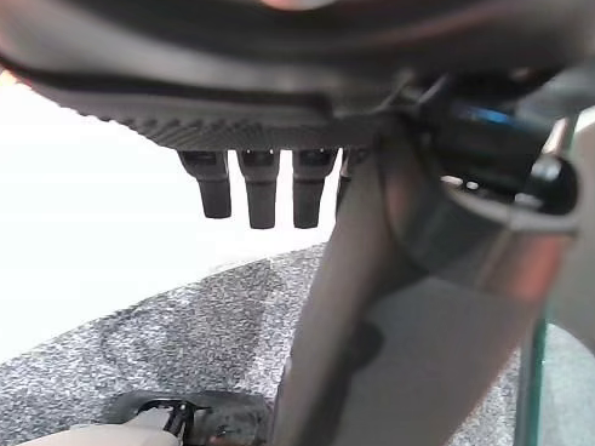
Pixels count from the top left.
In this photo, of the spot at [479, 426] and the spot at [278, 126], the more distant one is the spot at [479, 426].
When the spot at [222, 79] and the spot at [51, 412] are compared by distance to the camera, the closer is the spot at [222, 79].
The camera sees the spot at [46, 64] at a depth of 5.4 centimeters.
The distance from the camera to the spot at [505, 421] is 49.5 centimeters.
